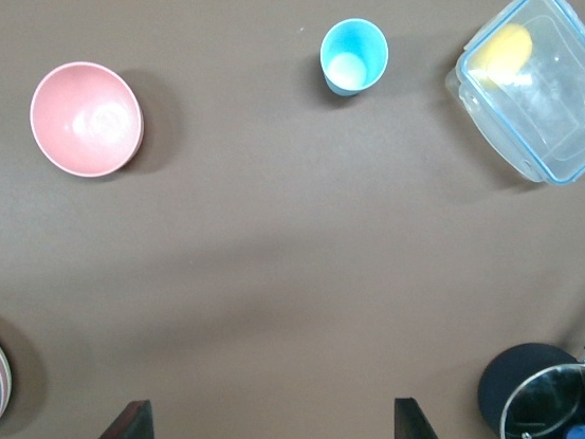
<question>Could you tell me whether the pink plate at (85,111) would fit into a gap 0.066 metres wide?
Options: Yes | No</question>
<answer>No</answer>
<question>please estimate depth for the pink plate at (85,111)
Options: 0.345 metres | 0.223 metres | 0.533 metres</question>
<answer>0.533 metres</answer>
